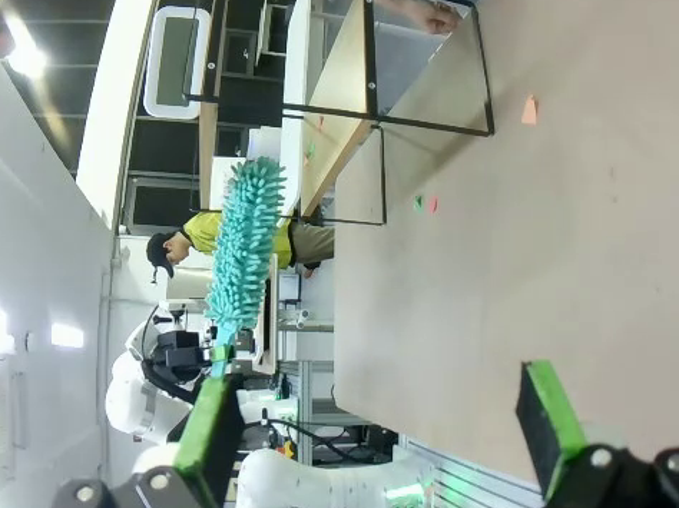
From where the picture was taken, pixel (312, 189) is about 0.82 metres away.
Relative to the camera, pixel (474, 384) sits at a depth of 0.61 metres.
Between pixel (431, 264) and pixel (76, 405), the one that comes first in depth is pixel (431, 264).
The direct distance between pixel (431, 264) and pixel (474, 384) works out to 0.21 metres.
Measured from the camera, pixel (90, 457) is 4.48 metres away.
